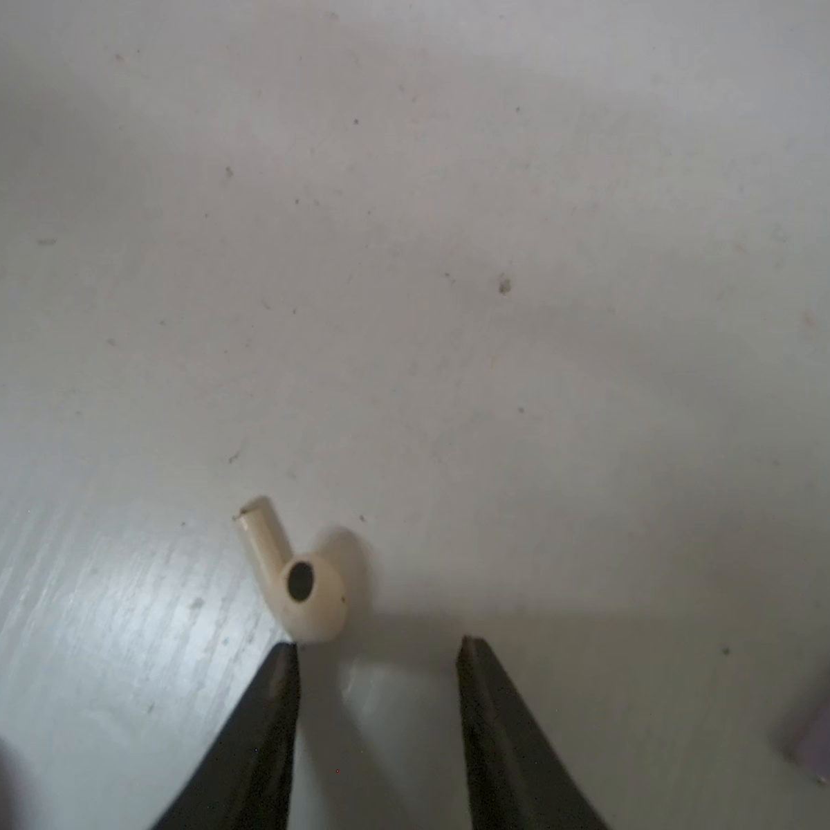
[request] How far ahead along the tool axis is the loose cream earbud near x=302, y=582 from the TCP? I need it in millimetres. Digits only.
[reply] 12
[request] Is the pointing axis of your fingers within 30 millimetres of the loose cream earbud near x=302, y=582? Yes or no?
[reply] Yes
